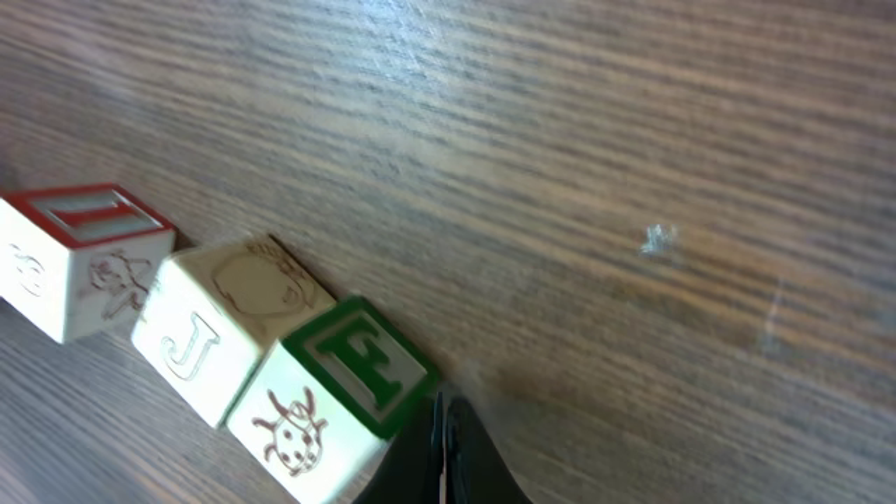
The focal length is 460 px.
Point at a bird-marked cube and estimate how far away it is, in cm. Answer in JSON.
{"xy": [86, 238], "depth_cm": 11.6}
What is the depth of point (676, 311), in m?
0.089
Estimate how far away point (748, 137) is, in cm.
7.9
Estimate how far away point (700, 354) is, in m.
0.090
